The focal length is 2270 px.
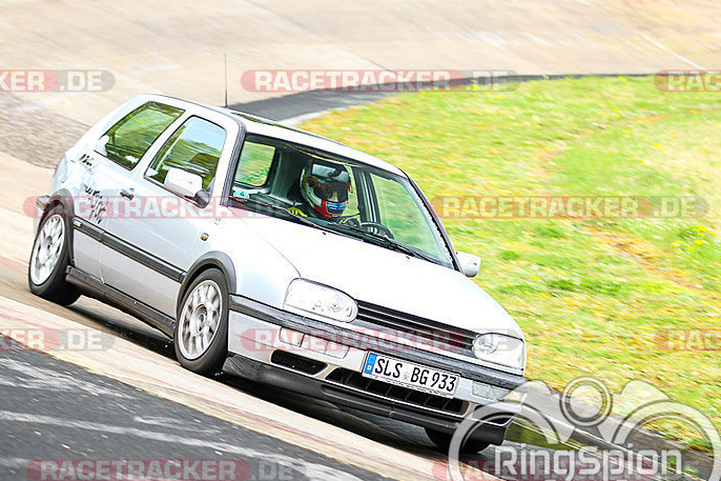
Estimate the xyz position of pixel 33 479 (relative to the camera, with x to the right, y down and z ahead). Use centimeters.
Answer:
(-126, 92, 877)

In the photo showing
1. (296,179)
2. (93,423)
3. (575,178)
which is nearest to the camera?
(93,423)

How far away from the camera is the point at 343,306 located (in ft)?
41.0

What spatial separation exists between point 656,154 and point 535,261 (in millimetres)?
11972

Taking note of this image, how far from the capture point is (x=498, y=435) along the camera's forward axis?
13271mm

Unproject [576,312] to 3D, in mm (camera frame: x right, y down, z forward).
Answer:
(2070, 685, 21753)

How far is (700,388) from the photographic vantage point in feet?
60.9

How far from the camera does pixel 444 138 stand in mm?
34207

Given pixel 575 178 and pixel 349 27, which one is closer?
pixel 575 178

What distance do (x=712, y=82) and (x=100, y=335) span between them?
34.7 metres

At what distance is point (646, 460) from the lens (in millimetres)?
15529

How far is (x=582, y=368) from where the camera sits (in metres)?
18.4

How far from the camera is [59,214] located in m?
16.7

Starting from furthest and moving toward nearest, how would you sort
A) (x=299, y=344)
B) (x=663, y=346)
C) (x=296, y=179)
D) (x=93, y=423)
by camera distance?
1. (x=663, y=346)
2. (x=296, y=179)
3. (x=299, y=344)
4. (x=93, y=423)

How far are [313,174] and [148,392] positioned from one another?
3.43 meters

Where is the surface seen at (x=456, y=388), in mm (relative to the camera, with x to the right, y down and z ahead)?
(541, 833, 12764)

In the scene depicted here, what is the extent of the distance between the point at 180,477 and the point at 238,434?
1601mm

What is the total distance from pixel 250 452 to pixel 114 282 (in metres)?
4.91

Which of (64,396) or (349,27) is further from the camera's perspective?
(349,27)

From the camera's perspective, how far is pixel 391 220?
1528cm

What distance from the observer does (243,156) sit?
14887 mm

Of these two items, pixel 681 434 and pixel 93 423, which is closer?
pixel 93 423

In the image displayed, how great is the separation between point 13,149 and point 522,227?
243 inches
